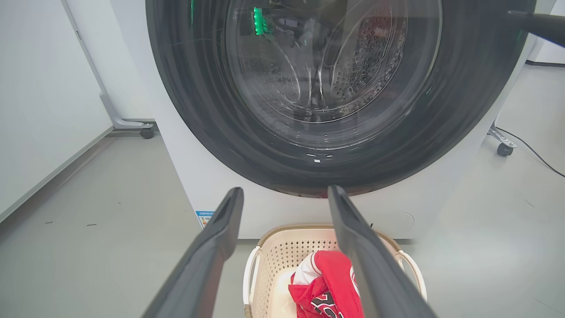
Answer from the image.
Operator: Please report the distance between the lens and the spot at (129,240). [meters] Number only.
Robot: 0.552
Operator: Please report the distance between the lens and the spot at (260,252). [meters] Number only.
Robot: 0.383
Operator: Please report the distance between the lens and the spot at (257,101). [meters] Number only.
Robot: 0.339
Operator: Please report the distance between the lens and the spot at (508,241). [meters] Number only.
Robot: 0.527
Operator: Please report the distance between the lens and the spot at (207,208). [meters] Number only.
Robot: 0.459
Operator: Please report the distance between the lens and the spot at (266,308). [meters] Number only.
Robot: 0.395
